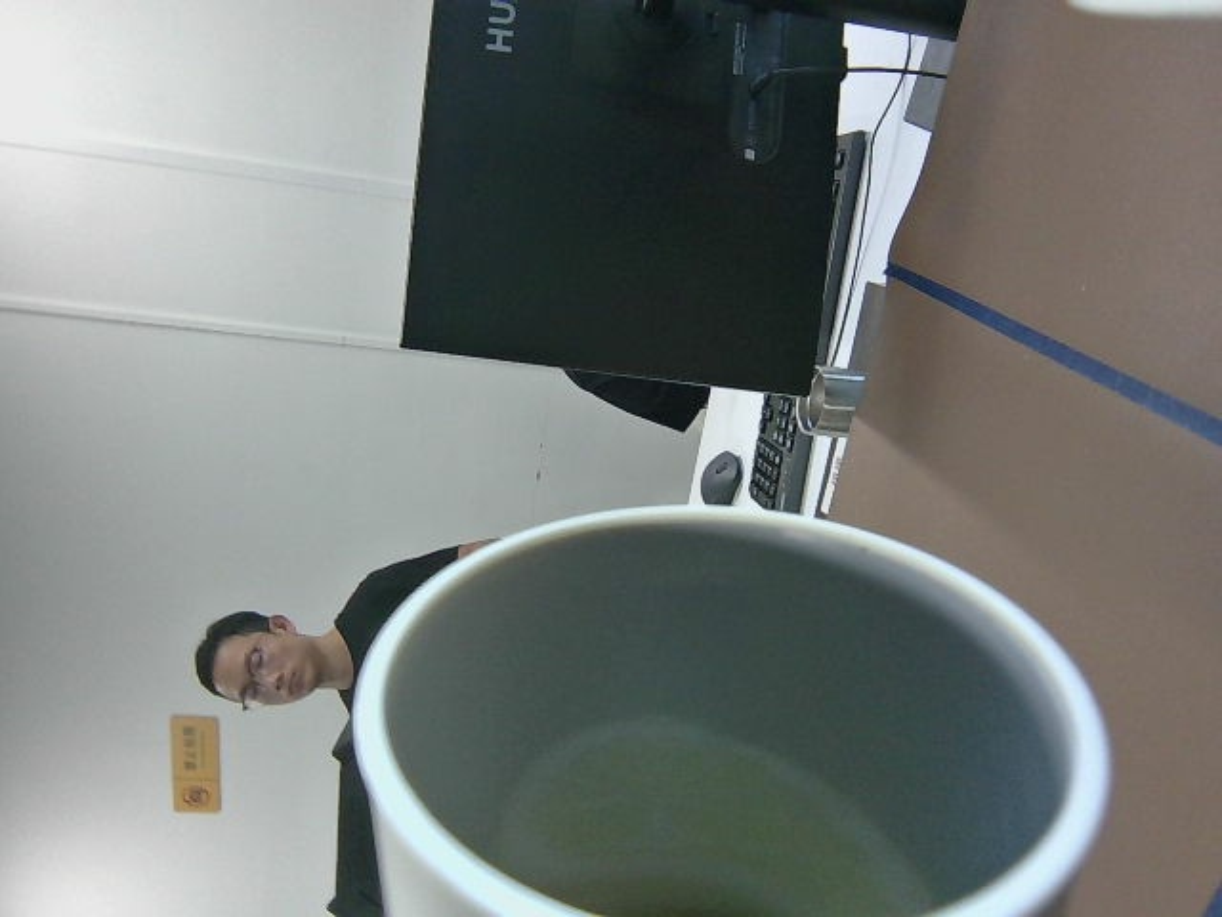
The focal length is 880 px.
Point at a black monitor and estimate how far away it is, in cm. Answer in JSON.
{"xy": [625, 209], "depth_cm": 65.4}
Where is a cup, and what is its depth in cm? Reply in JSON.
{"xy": [715, 711], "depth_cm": 14.9}
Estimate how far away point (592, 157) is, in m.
0.65
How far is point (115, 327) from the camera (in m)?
2.46
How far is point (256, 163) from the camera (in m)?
2.38
